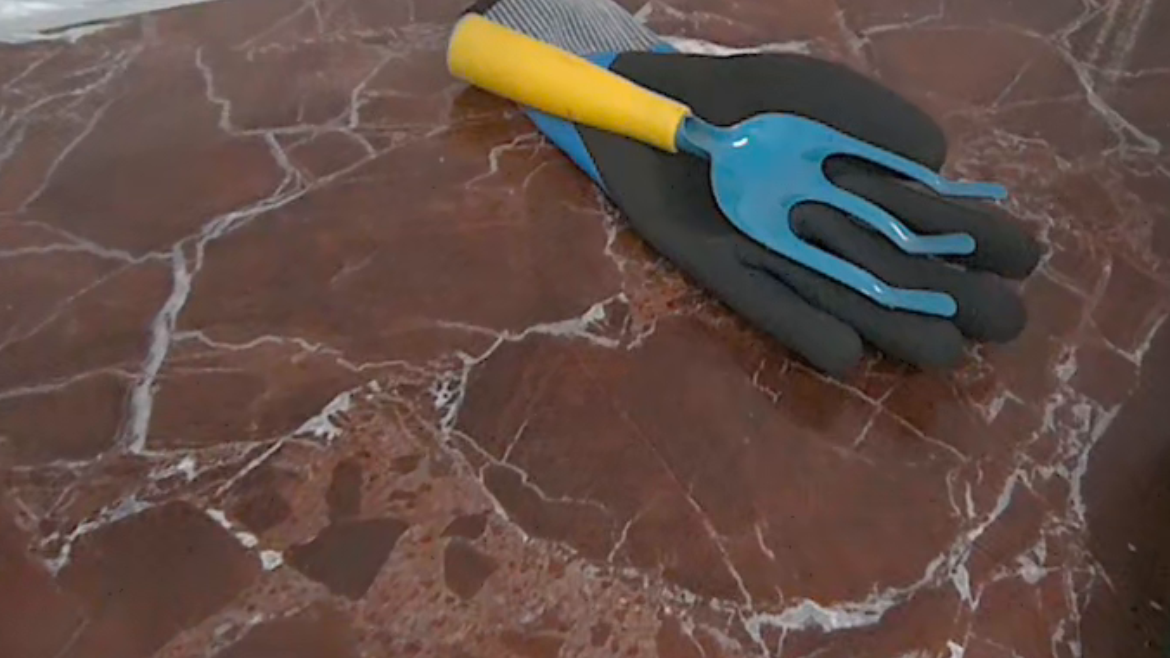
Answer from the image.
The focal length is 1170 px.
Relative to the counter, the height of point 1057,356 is 0 cm.
